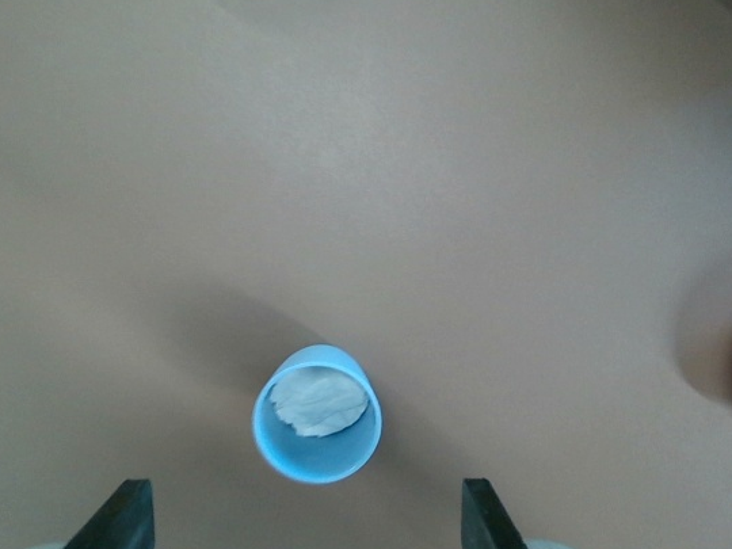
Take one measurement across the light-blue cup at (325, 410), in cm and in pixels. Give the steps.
True size ≈ 8.1 cm
Endpoints: (271, 465), (363, 373)
Size in the image = sqrt((363 - 271)^2 + (465 - 373)^2) = 130 px
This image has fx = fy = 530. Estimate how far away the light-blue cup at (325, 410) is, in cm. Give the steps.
Distance from the camera = focal length * true size / size in the image = 530 * 8.1 / 130 = 33.0 cm
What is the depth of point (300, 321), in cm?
42.1
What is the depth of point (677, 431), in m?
0.436
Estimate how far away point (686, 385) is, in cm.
43.1
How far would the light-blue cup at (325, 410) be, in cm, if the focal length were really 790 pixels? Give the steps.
Distance from the camera = focal length * true size / size in the image = 790 * 8.1 / 130 = 49.2 cm
